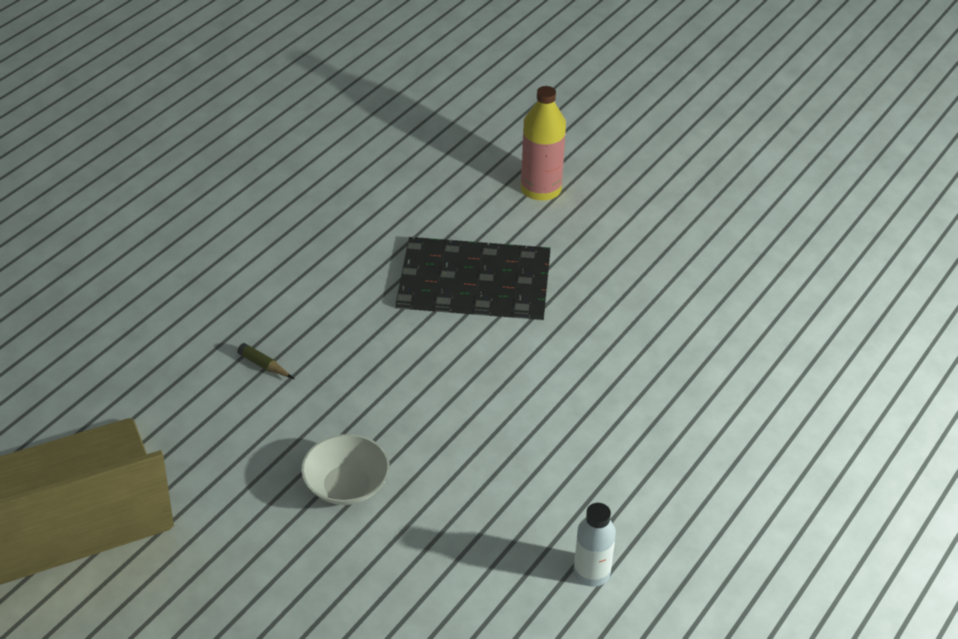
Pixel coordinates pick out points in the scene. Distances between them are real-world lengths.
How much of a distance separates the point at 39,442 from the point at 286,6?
44.32 inches

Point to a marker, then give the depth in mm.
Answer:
[261,360], 2162 mm

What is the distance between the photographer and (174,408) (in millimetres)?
2116

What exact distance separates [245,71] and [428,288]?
0.672m

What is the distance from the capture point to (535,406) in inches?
83.77

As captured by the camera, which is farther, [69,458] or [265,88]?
[265,88]

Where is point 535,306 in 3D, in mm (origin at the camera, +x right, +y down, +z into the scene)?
(85, -20, 2259)

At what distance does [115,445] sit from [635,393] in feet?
2.394

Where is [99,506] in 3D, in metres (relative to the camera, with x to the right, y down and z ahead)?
(-0.465, 0.230, 1.840)

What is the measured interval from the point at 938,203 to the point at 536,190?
2.172 ft

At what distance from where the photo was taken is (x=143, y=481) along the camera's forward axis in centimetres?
183.5

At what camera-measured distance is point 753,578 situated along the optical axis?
6.299ft

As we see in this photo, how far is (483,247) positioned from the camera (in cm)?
235.4

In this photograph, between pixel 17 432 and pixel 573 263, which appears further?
pixel 573 263

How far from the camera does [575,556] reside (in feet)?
6.215

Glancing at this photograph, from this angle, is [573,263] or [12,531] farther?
[573,263]

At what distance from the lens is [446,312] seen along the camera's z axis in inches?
89.07

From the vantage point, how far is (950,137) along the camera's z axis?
2594mm
